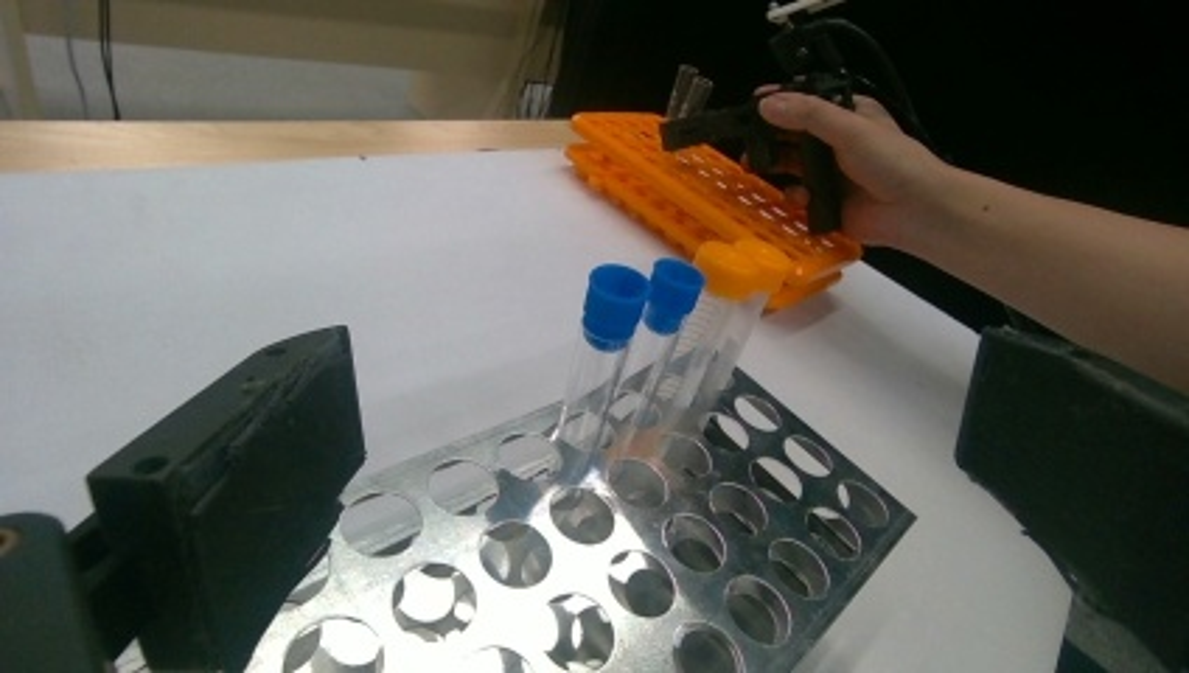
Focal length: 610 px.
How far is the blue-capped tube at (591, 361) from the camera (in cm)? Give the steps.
Actual span ~ 1.4 cm
Edge pixels: (573, 357), (622, 369)
Apparent span = sqrt((622 - 573)**2 + (369 - 357)**2) = 50 px
Distance = focal length * actual span / apparent span = 610 * 1.4 / 50 = 17.1 cm
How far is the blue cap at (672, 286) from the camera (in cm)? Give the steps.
Actual span ~ 2.3 cm
Edge pixels: (651, 330), (685, 262)
Apparent span = sqrt((685 - 651)**2 + (330 - 262)**2) = 76 px
Distance = focal length * actual span / apparent span = 610 * 2.3 / 76 = 18.5 cm
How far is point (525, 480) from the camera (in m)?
0.17
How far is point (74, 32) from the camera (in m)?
1.19
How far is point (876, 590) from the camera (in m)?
0.28
